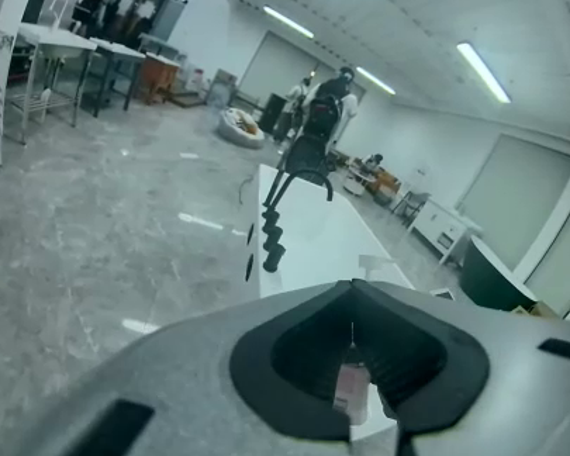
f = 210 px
Operator: Range to point (401, 147)?
[A] 4.66 meters [B] 1.48 meters [C] 2.63 meters [D] 8.27 meters
Robot: A
Operator: How far does point (256, 235) lie from the point of view of this shot?
[A] 0.85 meters [B] 0.40 meters
Robot: A
Operator: Point (401, 110) vs point (494, 137), which is nearer the lens?
[A] point (494, 137) [B] point (401, 110)
Robot: A
Operator: I want to know how far point (306, 45) is from the camera.
[A] 4.47 meters [B] 6.51 meters
Robot: A
Operator: Report the depth value at point (428, 75).
[A] 3.93 meters [B] 2.67 meters
Robot: B
Operator: Distance, point (494, 137) to point (401, 110)?
[A] 3.06 meters [B] 5.95 meters [C] 11.59 meters
Robot: A
Operator: How far away does point (431, 180) sit from the point where this was shot?
[A] 7.84 meters [B] 11.36 meters [C] 5.41 meters [D] 3.74 meters
Robot: D
Operator: Between point (256, 235) and point (431, 180), how far is it?
[A] 4.40 meters [B] 6.56 meters
Robot: A
